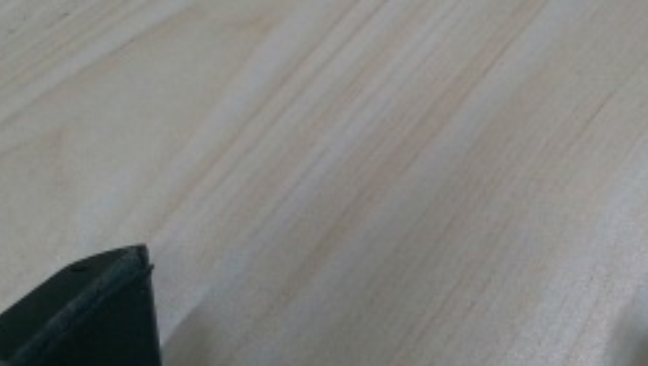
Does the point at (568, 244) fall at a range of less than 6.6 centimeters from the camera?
No

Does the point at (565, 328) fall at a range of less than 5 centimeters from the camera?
No

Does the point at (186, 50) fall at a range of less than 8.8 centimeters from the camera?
No

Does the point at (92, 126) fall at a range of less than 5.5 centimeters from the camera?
No

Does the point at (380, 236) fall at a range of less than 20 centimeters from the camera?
Yes

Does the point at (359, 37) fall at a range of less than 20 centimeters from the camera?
Yes

